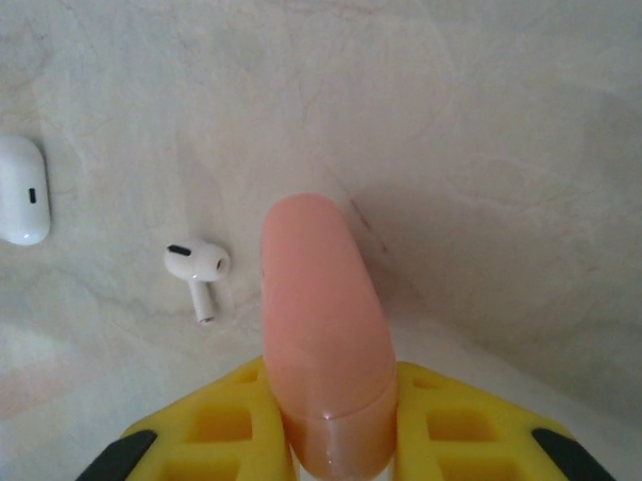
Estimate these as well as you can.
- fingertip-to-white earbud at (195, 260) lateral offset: left by 5 centimetres
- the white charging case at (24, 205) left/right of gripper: left
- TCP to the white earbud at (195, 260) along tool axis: 6 centimetres
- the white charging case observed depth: 22 centimetres
